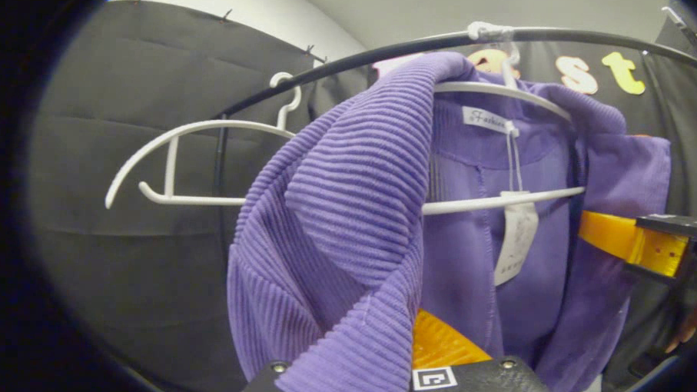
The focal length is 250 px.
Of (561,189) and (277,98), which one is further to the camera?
(277,98)

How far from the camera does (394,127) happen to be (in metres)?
0.091

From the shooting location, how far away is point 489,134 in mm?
169

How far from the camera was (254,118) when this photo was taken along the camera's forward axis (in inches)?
43.90

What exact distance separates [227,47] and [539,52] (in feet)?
5.288

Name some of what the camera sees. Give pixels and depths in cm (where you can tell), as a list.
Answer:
- purple ribbed cardigan (356, 225): 8.5 cm
- black rail (587, 38)

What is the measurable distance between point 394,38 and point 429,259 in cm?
371.6

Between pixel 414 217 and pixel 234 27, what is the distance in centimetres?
156.2

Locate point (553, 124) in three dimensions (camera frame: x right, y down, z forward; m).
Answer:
(0.206, -0.082, 0.176)

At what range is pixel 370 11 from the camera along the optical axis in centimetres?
225.4

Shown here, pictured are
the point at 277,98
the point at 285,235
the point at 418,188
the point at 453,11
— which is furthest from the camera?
the point at 453,11

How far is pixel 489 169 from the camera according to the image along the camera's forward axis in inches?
6.75

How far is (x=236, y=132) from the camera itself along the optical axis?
1019 mm

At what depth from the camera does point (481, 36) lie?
0.169 metres

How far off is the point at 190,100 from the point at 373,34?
3.045 m

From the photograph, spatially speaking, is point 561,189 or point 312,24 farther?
point 312,24

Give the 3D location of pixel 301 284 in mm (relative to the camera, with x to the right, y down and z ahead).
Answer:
(-27, 54, 124)

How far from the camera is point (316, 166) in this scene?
0.314 feet
